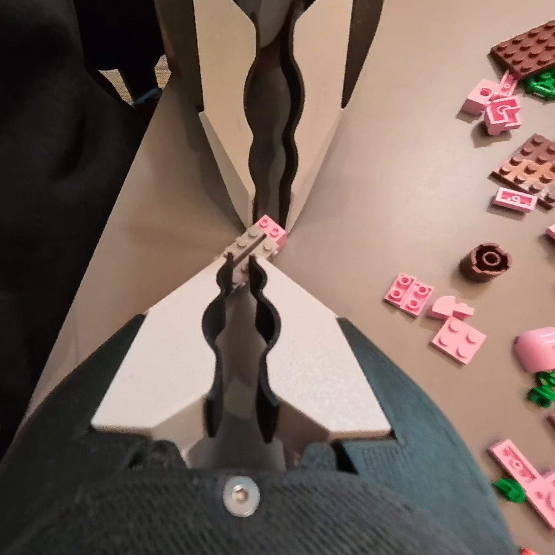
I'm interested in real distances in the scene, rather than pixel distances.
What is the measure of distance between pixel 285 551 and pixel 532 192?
195mm

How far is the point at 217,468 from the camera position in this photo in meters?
0.136

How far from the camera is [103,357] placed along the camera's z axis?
74mm

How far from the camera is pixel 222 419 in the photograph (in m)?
0.143

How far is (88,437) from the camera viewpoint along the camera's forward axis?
0.057m

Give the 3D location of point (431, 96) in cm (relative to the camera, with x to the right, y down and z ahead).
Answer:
(9.0, -10.9, 20.0)

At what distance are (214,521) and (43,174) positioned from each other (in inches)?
7.94

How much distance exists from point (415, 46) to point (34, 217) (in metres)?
0.260

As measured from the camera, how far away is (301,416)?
6.7 cm

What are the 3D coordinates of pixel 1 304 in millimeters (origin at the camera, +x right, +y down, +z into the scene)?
(-148, 14, 145)

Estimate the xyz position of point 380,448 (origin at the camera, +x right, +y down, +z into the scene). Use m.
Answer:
(0.020, 0.034, 0.063)

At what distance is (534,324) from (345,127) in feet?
0.470

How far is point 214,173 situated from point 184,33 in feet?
0.257

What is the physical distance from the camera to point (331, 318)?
0.315ft

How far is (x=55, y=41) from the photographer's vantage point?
0.167 meters

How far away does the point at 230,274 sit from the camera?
0.127m

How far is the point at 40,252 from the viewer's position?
16.2 centimetres
